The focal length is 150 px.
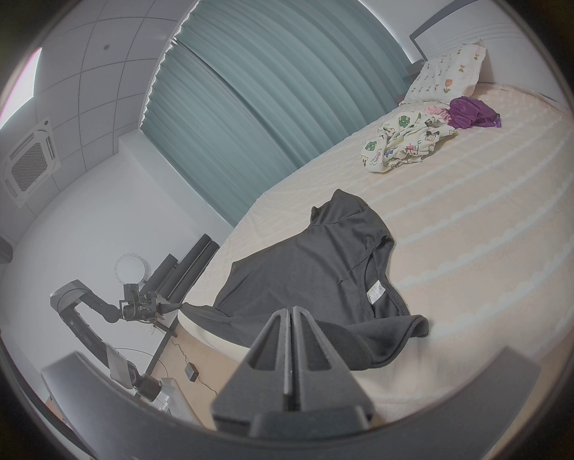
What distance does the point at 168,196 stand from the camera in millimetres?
2115

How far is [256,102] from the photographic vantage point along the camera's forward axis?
1349 millimetres

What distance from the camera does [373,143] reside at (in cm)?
43.2

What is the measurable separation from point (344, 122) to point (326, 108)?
0.732 feet

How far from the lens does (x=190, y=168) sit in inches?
83.98

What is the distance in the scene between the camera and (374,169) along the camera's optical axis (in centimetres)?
40.4

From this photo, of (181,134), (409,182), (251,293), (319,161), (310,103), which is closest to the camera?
(409,182)

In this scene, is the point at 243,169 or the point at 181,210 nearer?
the point at 243,169

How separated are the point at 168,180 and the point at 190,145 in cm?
76.3

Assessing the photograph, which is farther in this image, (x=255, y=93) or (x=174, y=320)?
(x=174, y=320)

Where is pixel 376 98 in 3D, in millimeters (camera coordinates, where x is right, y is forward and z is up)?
(847, 1062, 1239)

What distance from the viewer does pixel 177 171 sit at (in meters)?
2.248

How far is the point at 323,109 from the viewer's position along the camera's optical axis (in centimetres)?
126.4

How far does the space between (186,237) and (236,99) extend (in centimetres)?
205.7

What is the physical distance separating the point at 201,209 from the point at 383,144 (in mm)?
2733

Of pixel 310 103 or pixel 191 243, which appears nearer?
pixel 310 103

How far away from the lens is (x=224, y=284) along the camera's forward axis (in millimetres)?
586

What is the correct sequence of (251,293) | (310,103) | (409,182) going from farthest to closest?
(310,103)
(251,293)
(409,182)

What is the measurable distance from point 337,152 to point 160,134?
2.737 m

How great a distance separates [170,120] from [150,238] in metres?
1.777

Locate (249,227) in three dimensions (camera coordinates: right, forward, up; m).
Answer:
(-0.246, 1.005, 0.020)

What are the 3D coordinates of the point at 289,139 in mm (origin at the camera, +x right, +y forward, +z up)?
(33, 1549, 990)

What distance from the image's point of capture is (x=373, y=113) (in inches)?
45.58
